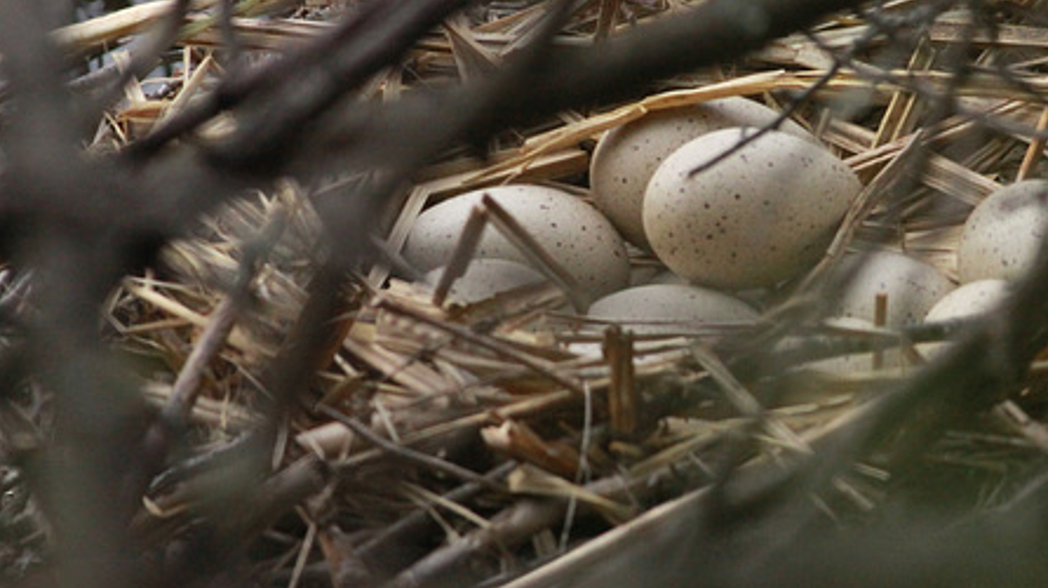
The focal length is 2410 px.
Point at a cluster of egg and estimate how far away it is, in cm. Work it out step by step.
Pixel: (710, 226)
Opposite edges: (414, 226), (1044, 236)
Size in pixels = sqrt((1044 - 414)**2 + (236 - 226)**2) = 630 px
Real size ~ 14.7 cm
Depth = focal length * real size / size in pixels = 2410 * 14.7 / 630 = 56.2 cm
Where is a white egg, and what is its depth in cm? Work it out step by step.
Pixel: (541, 222)
Opposite edges: (414, 222), (626, 248)
Size in pixels = sqrt((626 - 414)**2 + (248 - 222)**2) = 214 px
Real size ~ 5.1 cm
Depth = focal length * real size / size in pixels = 2410 * 5.1 / 214 = 57.4 cm
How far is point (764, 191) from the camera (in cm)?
55.7
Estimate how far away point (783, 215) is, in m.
0.557
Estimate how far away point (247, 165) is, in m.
0.316
